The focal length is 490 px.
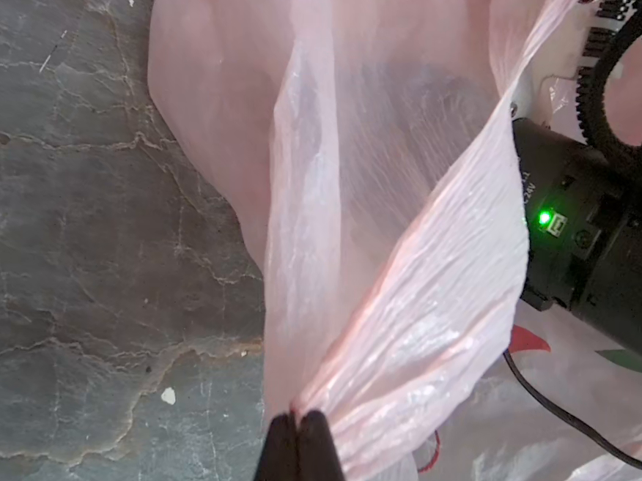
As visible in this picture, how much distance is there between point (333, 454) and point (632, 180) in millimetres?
144

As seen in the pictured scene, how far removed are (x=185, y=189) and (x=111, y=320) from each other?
0.065 meters

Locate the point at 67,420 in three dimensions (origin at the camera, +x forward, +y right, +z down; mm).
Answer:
(195, -97, 63)

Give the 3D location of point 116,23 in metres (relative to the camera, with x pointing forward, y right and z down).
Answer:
(0.235, -0.104, -0.104)

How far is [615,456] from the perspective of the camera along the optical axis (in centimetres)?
22.0

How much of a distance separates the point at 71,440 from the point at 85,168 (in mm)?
102

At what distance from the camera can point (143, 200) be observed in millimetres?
227

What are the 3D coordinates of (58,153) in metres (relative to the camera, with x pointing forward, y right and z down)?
(0.209, -0.116, -0.036)

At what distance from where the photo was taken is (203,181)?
0.245 meters

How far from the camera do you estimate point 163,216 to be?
9.09 inches

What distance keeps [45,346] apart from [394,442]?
0.144 meters

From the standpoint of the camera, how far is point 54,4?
218 millimetres

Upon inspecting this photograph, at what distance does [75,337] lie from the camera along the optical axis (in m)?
0.202

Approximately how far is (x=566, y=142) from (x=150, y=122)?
184mm

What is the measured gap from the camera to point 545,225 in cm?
18.1

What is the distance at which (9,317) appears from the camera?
189 mm

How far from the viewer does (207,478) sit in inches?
8.74
